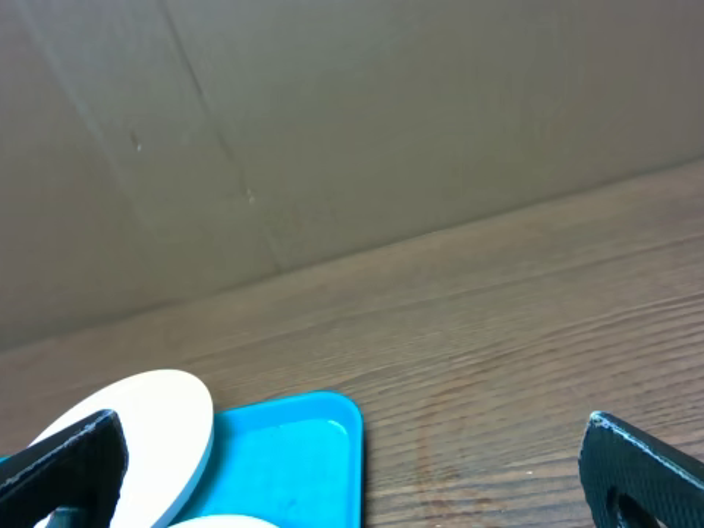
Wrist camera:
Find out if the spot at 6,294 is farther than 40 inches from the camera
no
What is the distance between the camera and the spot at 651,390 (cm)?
Its depth is about 30.0 centimeters.
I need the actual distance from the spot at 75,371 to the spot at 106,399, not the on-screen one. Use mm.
About 200 millimeters, straight-line.
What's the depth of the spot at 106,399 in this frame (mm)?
Roughly 434 millimeters.
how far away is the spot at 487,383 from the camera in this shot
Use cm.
Around 35.2 centimeters.
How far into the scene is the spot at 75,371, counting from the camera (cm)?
Depth: 59.3 centimeters.
